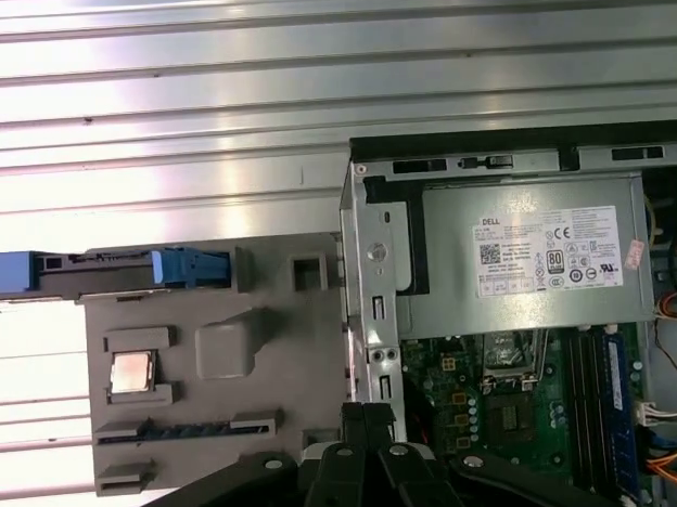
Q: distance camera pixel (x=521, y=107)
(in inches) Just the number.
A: 15.4
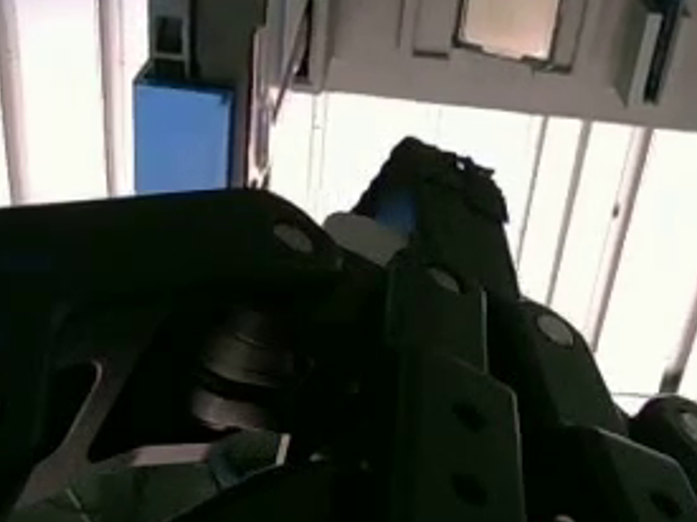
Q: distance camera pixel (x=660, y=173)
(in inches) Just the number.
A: 15.1
